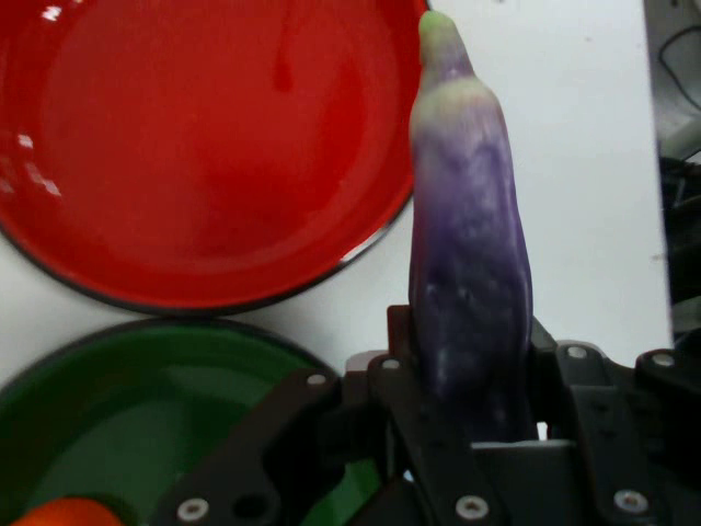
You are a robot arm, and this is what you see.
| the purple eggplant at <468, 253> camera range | 156 mm |
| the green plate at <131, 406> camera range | 321 mm |
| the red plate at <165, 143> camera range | 340 mm |
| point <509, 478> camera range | 109 mm |
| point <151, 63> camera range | 346 mm |
